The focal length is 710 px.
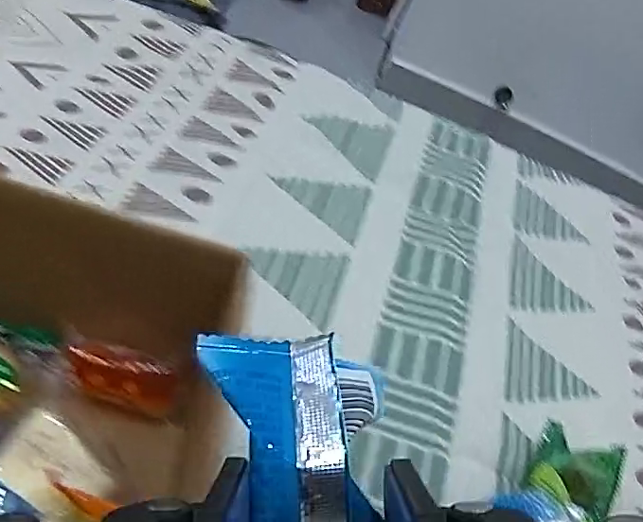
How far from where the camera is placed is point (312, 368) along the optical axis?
147mm

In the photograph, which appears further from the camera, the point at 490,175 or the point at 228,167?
the point at 490,175

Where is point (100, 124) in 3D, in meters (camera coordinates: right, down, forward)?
(-0.152, -0.096, 0.464)

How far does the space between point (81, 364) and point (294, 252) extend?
17.5 centimetres

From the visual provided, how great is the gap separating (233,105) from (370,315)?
8.18 inches

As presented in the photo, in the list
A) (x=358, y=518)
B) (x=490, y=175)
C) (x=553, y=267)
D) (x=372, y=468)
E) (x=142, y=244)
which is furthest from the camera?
(x=490, y=175)

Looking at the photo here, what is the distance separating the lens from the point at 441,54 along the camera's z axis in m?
1.532

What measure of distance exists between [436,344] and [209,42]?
330 millimetres

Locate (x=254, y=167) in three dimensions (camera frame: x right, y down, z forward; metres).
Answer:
(-0.046, -0.064, 0.475)

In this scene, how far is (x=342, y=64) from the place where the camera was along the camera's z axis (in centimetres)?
158.0

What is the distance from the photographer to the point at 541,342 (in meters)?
0.440

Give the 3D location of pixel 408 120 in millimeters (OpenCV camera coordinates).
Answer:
(72, -118, 577)

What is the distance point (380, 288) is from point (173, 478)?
19.4 centimetres

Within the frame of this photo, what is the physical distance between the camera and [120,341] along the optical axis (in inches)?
11.68

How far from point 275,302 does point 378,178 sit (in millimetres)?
158

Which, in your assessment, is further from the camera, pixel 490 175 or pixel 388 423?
pixel 490 175

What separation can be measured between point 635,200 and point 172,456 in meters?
1.524

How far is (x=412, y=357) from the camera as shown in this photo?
15.54 inches

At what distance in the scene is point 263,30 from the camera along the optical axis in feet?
5.154

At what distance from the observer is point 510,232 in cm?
51.2

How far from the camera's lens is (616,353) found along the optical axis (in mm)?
451

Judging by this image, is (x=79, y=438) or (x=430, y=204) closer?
(x=79, y=438)

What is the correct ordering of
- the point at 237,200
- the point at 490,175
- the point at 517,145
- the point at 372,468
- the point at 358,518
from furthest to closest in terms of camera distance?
the point at 517,145 → the point at 490,175 → the point at 237,200 → the point at 372,468 → the point at 358,518
